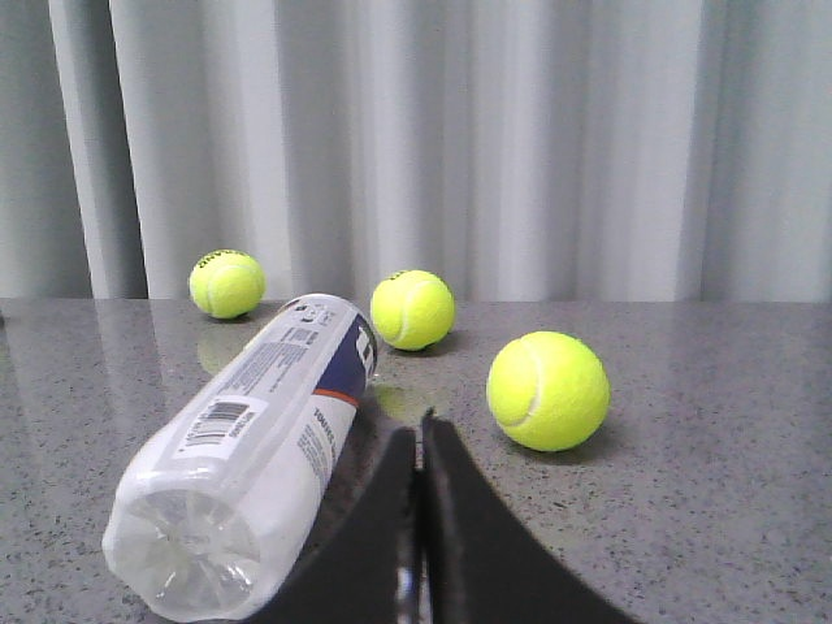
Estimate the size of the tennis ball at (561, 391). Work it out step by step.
True span ~ 6.5 cm
Endpoints: (486, 391), (609, 391)
Span in pixels = 609 - 486 = 123 px
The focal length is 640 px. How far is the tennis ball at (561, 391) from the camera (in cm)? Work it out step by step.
Distance = focal length * true span / span in pixels = 640 * 6.5 / 123 = 33.8 cm
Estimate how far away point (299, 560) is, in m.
0.276
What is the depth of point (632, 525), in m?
0.294
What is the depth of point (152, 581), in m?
0.238
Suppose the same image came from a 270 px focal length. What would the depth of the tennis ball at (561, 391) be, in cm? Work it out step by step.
Distance = focal length * true span / span in pixels = 270 * 6.5 / 123 = 14.3 cm
